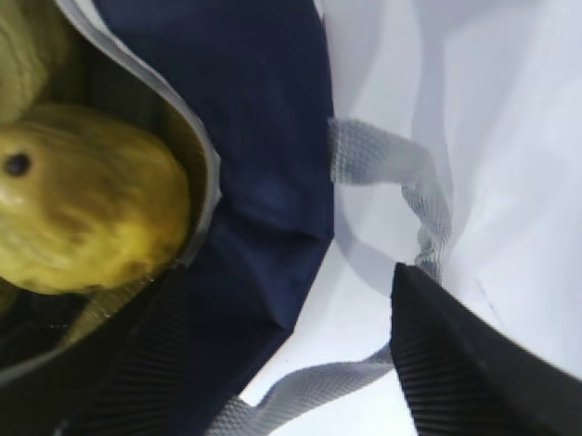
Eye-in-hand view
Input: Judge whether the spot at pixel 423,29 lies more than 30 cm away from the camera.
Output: No
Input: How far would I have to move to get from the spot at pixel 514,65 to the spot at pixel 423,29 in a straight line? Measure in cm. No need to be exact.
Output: 4
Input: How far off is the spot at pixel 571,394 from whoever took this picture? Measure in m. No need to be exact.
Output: 0.07
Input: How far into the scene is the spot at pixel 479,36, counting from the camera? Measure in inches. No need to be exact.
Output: 8
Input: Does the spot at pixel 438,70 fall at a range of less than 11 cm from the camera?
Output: No
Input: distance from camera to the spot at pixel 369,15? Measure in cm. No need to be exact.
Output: 22
